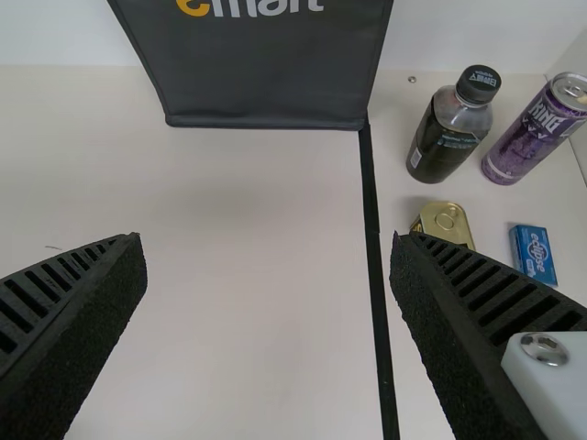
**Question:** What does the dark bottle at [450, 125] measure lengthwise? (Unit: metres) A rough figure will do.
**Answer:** 0.16 metres

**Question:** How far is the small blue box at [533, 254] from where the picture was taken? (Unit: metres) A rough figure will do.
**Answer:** 0.44 metres

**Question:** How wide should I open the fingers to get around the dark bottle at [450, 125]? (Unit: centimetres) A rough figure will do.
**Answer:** 7 centimetres

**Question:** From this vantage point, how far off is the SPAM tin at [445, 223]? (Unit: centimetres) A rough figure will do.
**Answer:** 43 centimetres

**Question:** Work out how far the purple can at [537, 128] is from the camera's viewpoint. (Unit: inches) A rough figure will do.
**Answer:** 16 inches

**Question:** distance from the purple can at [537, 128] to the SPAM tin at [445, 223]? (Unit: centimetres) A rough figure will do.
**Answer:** 15 centimetres

